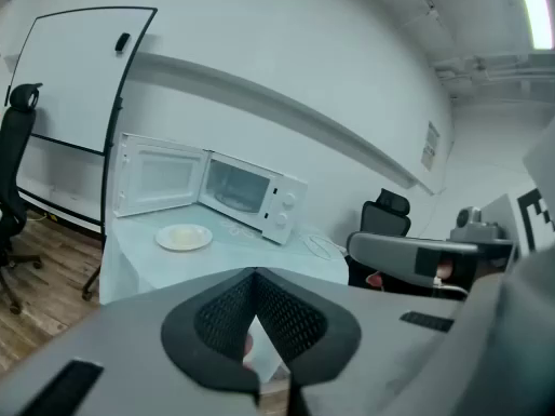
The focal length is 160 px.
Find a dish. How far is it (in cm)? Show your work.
Position in the image: (184, 236)
Edges: (154, 237), (212, 237)
Apparent size = 212 - 154 = 58 px
True size ≈ 16.7 cm
Depth = focal length · true size / apparent size = 160 · 16.7 / 58 = 46.1 cm
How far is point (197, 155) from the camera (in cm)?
61.5
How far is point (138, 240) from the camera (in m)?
0.37
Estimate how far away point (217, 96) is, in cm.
101.9
